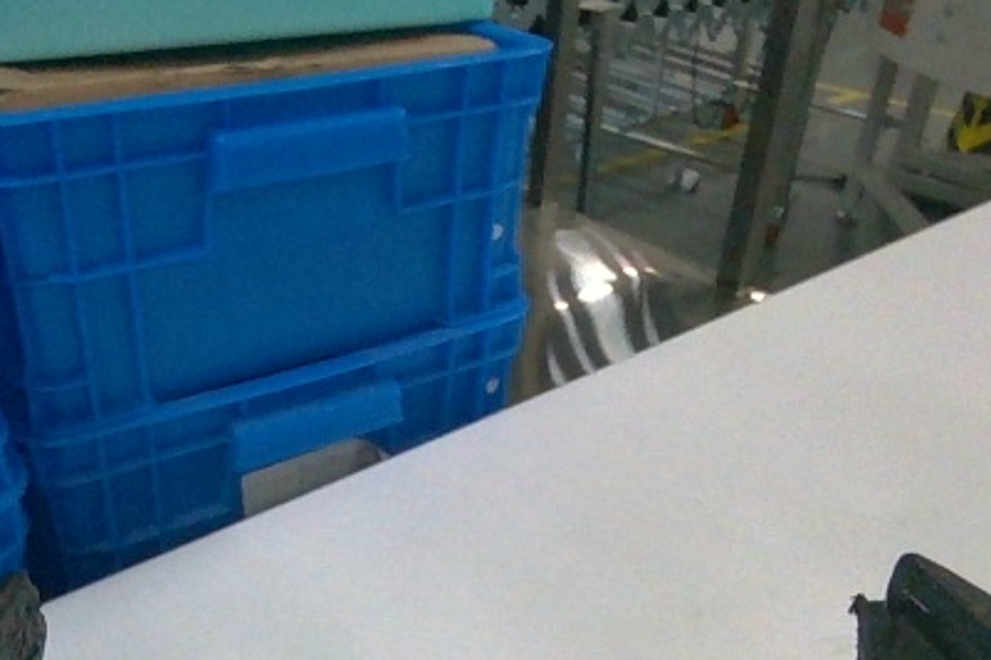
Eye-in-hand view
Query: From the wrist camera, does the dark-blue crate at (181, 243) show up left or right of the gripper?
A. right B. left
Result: B. left
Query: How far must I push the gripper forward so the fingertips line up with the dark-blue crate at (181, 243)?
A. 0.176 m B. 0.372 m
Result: B. 0.372 m
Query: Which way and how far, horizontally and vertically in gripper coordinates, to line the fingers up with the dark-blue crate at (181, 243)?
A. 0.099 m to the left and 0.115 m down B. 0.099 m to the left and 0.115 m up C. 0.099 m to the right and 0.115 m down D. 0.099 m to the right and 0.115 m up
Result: A. 0.099 m to the left and 0.115 m down
